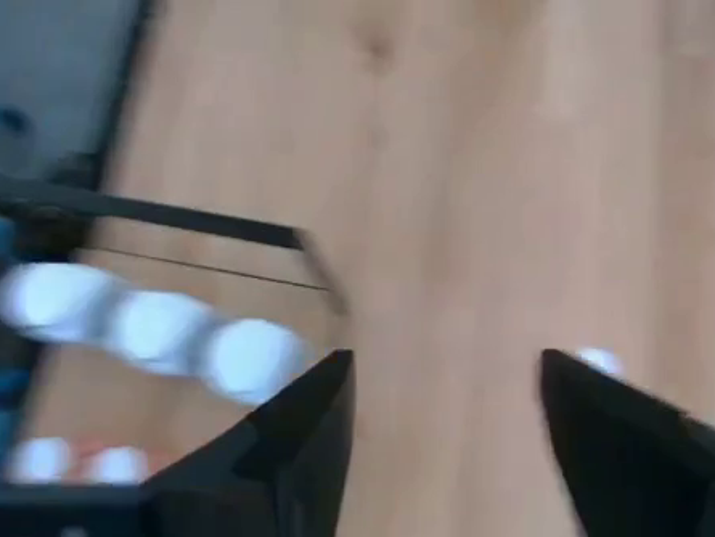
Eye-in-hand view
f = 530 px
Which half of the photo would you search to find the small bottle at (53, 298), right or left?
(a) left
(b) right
a

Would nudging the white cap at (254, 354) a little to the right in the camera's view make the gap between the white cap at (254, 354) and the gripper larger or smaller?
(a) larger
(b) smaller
b

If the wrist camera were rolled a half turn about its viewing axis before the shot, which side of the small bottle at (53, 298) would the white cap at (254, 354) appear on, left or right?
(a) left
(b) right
a

